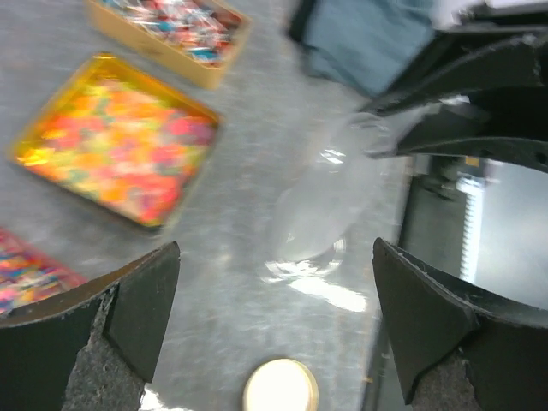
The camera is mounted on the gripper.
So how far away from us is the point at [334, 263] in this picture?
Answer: 47.4cm
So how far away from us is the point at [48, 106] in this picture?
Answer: 41.1cm
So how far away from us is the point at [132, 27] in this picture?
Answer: 43.3cm
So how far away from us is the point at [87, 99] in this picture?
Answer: 41.9cm
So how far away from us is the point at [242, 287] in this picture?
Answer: 42.2cm
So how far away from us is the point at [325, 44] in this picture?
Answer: 54.6cm
